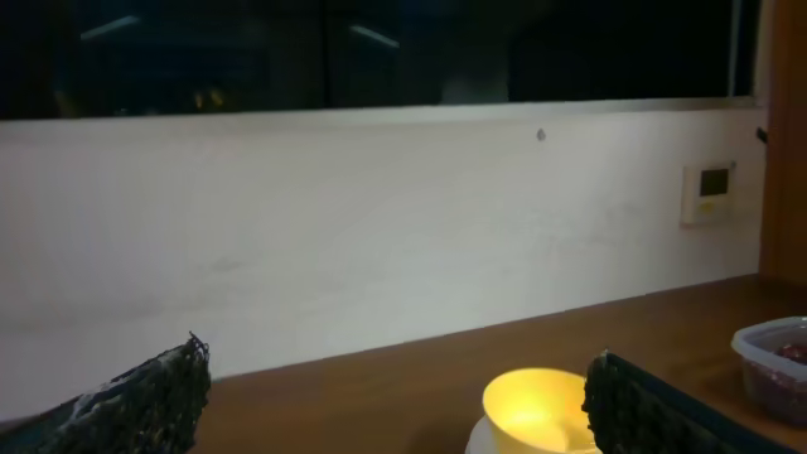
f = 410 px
How far are you from the pale yellow bowl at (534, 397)? Measure from the fingertips.
About 37.0 cm
